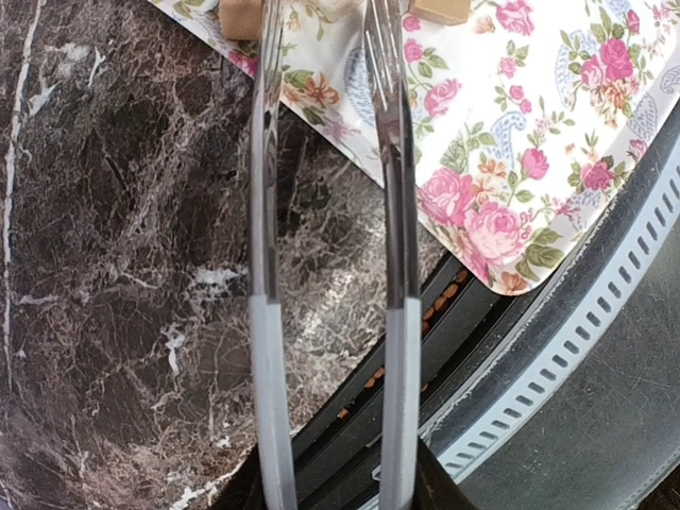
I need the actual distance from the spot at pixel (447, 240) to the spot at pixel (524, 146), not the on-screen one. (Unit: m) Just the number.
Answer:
0.057
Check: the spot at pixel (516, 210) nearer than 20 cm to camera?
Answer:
Yes.
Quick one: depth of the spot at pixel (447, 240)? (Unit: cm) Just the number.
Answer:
13.9
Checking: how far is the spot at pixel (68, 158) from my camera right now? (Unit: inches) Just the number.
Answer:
5.3
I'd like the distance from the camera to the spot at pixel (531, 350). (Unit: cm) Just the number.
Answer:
17.8
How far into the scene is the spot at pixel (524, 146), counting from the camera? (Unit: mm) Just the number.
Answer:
139
